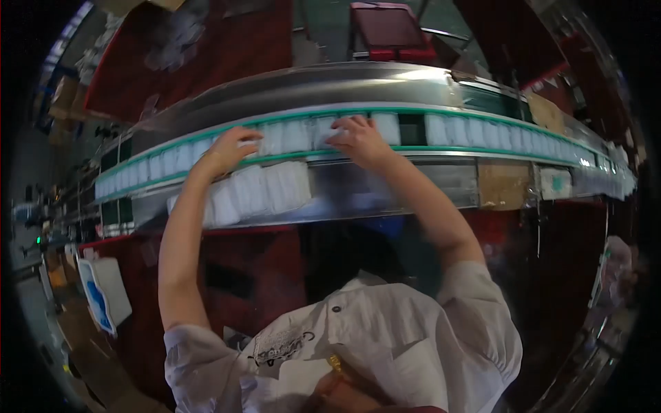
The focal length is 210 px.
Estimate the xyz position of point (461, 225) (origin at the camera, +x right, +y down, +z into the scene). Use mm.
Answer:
(218, 18, 294)

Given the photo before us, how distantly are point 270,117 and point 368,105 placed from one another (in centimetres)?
21.8

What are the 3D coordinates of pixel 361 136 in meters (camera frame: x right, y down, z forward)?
(0.060, -0.139, 0.354)

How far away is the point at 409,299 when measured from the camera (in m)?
0.230

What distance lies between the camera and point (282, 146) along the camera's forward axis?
433 millimetres

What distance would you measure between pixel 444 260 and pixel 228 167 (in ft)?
1.265

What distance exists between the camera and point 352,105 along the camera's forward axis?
16.47 inches

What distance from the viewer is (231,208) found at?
359 millimetres

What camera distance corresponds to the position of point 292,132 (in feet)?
1.396

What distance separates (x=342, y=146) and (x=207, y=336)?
0.383 metres

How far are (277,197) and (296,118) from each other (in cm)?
19.0

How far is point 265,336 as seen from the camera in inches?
9.47

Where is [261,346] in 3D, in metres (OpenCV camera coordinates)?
(-0.084, 0.169, 0.222)

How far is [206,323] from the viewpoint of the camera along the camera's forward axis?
245 mm

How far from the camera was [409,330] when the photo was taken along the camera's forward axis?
0.190 meters

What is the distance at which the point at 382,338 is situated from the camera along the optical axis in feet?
0.642
